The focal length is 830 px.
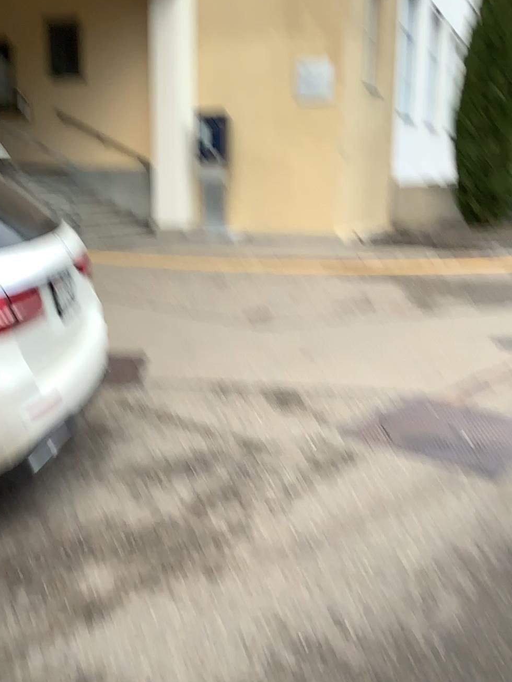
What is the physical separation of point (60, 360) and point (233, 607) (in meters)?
1.09

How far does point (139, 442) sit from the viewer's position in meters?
3.83

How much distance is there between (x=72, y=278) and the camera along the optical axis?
3.41 m

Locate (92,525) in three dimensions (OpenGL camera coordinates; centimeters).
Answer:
(-61, -68, -308)

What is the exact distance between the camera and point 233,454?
377cm

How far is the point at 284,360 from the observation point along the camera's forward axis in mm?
4929

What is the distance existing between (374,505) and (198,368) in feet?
5.61

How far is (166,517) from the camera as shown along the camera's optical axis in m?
3.17

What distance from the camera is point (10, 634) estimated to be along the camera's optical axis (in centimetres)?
243

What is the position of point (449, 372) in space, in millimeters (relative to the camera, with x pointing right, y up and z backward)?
(1090, -177, -4762)

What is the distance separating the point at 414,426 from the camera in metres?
4.08

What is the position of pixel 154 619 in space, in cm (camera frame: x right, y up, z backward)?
(-30, -84, -251)

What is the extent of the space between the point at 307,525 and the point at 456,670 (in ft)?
3.15

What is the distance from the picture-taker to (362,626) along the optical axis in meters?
2.51

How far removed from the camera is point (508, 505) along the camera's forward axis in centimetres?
342
